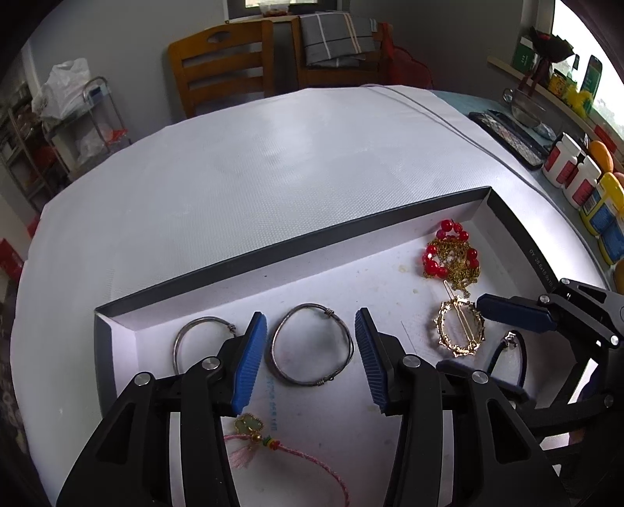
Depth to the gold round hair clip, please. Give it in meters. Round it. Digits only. 0.13
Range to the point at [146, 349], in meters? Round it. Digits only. 0.12
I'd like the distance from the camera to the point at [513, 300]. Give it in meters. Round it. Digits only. 0.11
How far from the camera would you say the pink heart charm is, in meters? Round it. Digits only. Not in view
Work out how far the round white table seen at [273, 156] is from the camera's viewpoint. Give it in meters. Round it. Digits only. 0.23
